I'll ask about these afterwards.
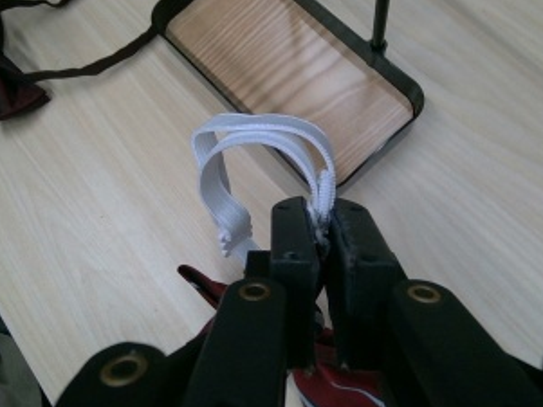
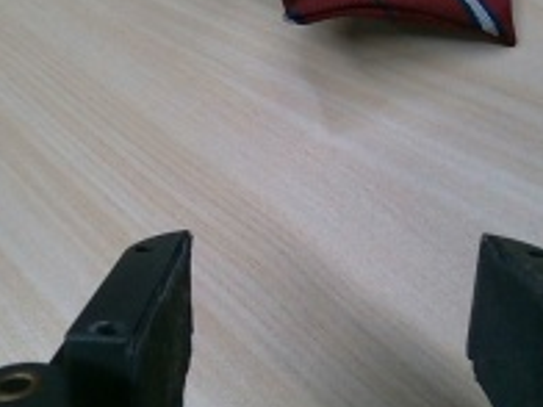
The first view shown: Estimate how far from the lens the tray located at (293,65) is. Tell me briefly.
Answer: 290 mm, roughly.
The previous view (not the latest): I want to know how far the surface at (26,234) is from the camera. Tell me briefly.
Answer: Close to 301 mm.
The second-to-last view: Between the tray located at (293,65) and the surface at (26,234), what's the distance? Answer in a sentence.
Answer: I'd say 240 mm.
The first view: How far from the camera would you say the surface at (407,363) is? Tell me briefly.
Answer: Somewhere near 61 mm.
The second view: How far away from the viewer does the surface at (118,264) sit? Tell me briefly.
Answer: Maybe 87 mm.
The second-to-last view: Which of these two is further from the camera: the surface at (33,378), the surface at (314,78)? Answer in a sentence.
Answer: The surface at (33,378) is farther.
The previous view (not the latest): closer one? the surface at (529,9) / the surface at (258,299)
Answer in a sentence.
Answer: The surface at (258,299) is nearer.
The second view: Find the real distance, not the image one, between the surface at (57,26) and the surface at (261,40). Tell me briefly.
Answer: roughly 82 mm
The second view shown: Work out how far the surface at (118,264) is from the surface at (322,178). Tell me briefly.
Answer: About 80 mm apart.
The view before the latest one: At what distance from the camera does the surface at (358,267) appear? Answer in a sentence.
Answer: That's 76 mm.
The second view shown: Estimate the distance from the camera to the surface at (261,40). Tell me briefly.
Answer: About 187 mm.
